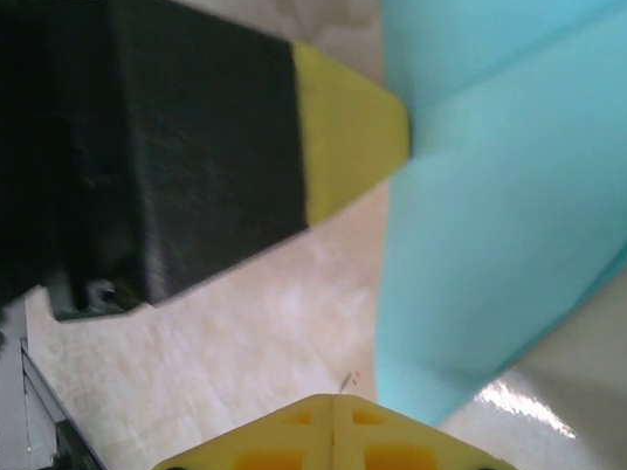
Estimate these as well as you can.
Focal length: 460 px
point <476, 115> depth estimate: 10.2 centimetres.
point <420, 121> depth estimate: 11.3 centimetres.
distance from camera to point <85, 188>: 8.1 centimetres.
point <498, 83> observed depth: 9.8 centimetres.
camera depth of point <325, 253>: 14.2 centimetres.
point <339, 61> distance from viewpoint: 13.3 centimetres.
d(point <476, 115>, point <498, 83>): 0.8 centimetres.
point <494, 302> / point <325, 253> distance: 5.6 centimetres.
